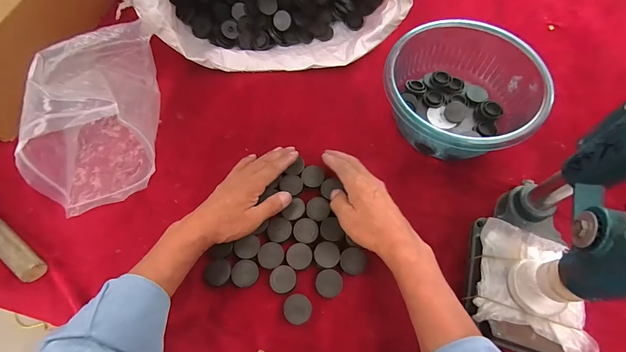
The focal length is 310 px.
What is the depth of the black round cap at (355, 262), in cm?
39.2
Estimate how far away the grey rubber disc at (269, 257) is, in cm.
39.7
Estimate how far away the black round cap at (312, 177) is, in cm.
45.0
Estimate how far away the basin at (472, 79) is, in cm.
46.0
